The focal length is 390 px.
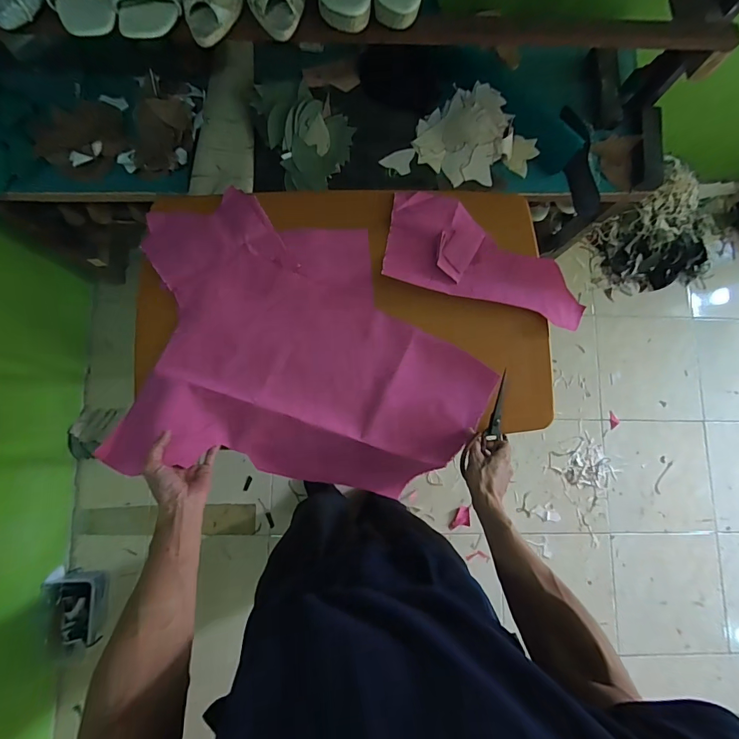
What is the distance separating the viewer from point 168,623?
390mm

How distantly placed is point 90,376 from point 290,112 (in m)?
1.137

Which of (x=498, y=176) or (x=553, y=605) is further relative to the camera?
(x=498, y=176)

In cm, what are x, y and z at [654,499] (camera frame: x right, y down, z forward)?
(105.5, 48.0, 145.0)

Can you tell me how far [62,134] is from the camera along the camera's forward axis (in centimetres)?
78.6

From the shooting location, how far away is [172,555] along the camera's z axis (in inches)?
18.02

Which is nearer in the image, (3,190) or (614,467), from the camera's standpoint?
(3,190)

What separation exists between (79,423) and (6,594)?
50.6 centimetres

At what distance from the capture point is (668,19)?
782 millimetres

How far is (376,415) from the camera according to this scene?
693 mm

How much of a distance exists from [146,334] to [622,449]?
63.23 inches

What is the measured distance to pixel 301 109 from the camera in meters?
0.806

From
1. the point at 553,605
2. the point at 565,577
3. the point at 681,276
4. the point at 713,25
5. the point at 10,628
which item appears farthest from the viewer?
the point at 681,276

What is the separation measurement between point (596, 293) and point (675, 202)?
48.2 centimetres

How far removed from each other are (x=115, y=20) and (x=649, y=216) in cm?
178.4

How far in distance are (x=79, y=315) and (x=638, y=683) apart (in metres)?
2.304

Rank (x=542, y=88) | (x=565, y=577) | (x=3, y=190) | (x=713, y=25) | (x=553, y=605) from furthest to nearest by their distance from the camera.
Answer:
(x=565, y=577) > (x=542, y=88) > (x=3, y=190) > (x=713, y=25) > (x=553, y=605)

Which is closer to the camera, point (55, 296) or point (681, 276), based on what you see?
point (55, 296)

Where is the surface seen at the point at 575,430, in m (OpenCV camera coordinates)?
(0.777, 0.229, 1.476)

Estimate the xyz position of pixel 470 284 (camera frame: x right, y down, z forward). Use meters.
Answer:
(0.191, -0.161, 0.743)

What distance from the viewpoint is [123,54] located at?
830 mm

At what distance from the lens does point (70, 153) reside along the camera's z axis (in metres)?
0.797

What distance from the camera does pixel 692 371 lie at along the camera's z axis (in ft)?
5.095
